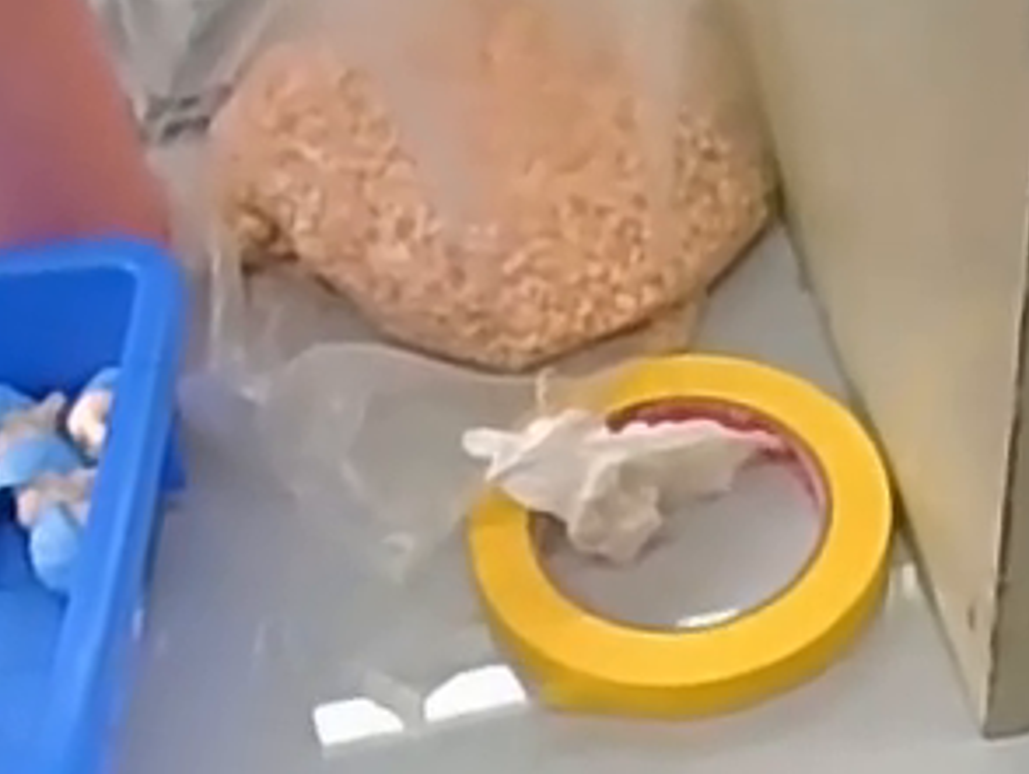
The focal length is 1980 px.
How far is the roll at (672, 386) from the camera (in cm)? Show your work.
Endpoints: (465, 529), (897, 529)
Actual span ≈ 11.5 cm
Span in pixels = 897 − 465 = 432 px
Depth = focal length × actual span / span in pixels = 1980 × 11.5 / 432 = 52.7 cm
